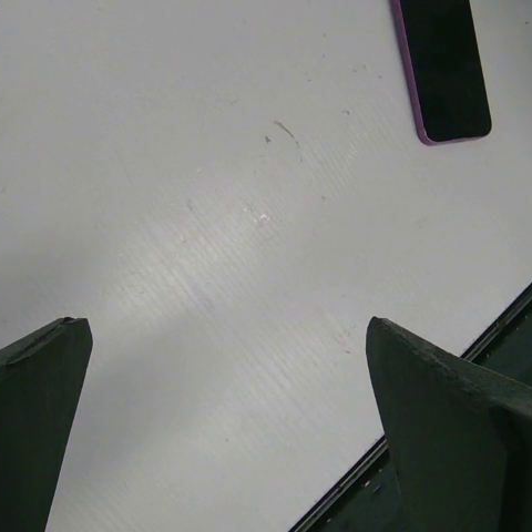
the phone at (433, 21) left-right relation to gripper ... Right.
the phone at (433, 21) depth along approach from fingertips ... 33 cm.
